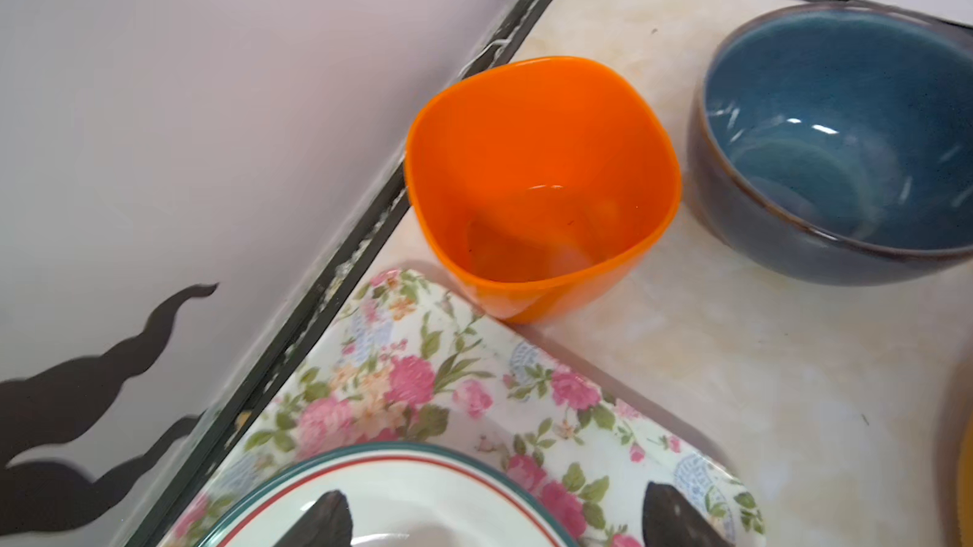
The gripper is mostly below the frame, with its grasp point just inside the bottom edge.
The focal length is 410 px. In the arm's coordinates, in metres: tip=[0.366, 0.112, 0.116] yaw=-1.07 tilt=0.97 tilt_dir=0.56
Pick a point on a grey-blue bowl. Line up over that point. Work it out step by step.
Grey-blue bowl: at (876, 147)
Spot straight below the gripper: (508, 518)
Error right in the picture ~ 0.207 m
Error up in the picture ~ 0.166 m
Picture right, in the arm's axes = (cos(yaw), sin(yaw)) = (cos(-1.07), sin(-1.07)) = (0.480, -0.877)
Picture up, in the arm's axes = (-sin(yaw), cos(yaw)) = (0.877, 0.480)
Move = error right * picture right + error up * picture up = 0.207 * (0.480, -0.877) + 0.166 * (0.877, 0.480) = (0.245, -0.102) m
Goal = tip + move = (0.366, 0.112) + (0.245, -0.102) = (0.611, 0.010) m
Distance to move = sqrt(0.245**2 + (-0.102)**2) = 0.265 m
Already lined up (within 0.02 m)? 0.265 >= 0.02, so no
